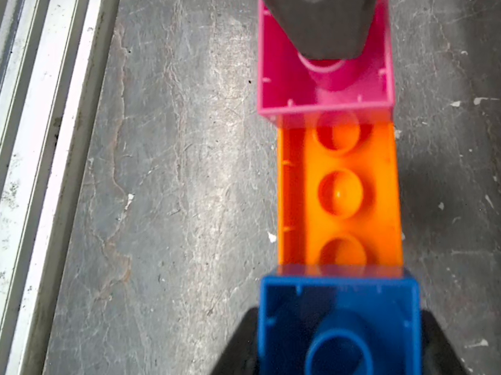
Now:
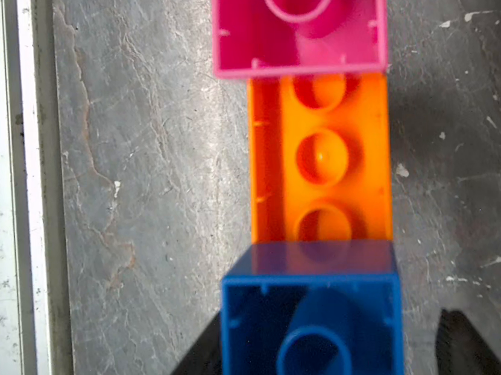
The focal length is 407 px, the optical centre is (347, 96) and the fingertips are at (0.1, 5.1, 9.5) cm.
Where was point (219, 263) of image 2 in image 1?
[208, 294]
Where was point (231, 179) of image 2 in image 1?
[237, 211]
